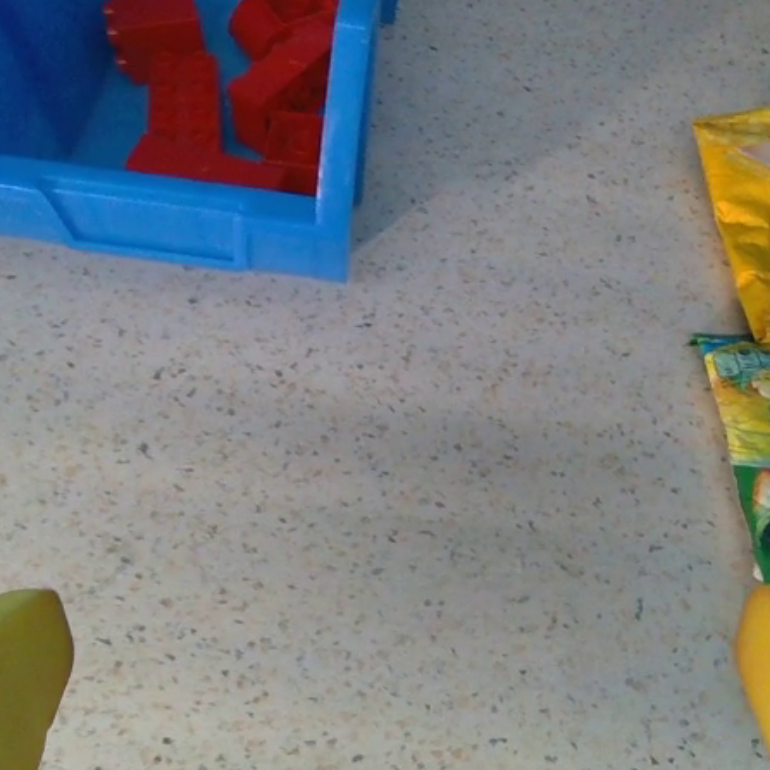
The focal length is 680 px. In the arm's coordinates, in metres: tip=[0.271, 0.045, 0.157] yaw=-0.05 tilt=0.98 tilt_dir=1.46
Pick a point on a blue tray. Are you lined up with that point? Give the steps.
Blue tray: pixel (4, 104)
Going straight down, the gripper lands at: (359, 698)
Error right in the image ≈ -0.142 m
Error up in the image ≈ 0.198 m
Image right, in the arm's axes = (cos(yaw), sin(yaw)) = (cos(-0.05), sin(-0.05)) = (0.999, -0.050)
Image up, in the arm's axes = (-sin(yaw), cos(yaw)) = (0.050, 0.999)
Move = error right · image right + error up · image up = -0.142 · (0.999, -0.050) + 0.198 · (0.050, 0.999) = (-0.132, 0.205) m
New position = tip + move = (0.271, 0.045) + (-0.132, 0.205) = (0.139, 0.250) m
Distance to move = √((-0.132)² + 0.205²) = 0.244 m
Lined up (within 0.02 m)? 0.244 ≥ 0.02, so no
